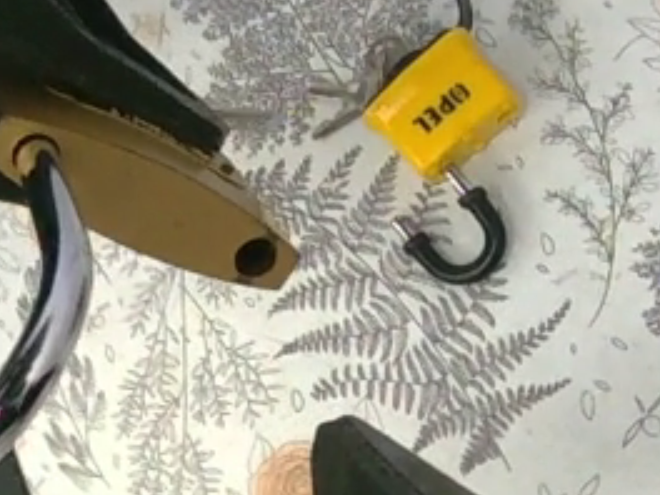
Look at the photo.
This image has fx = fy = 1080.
Q: What is the distance between the camera and the spot at pixel <403, 288>, in inches?
A: ~17 in
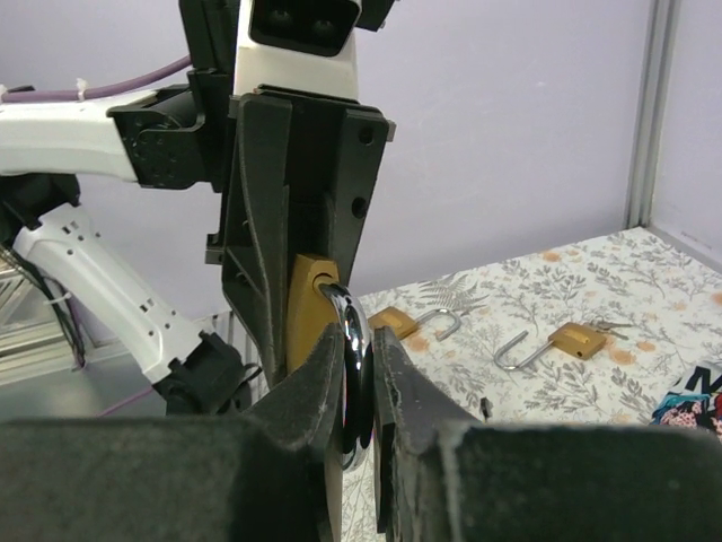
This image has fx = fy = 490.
Q: What is the distance between the camera and the spot at pixel <610, 253>, in inches?
A: ~32 in
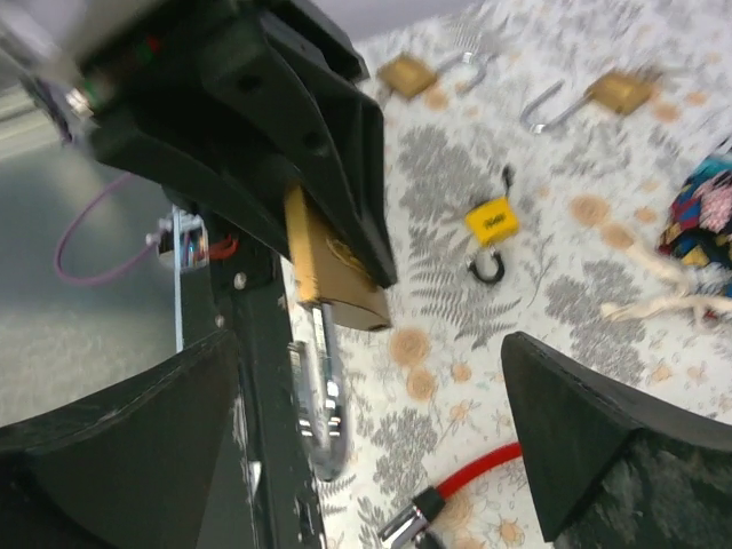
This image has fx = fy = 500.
Q: What is the distance between the camera and the spot at pixel <365, 132>, in inches?
A: ~8 in
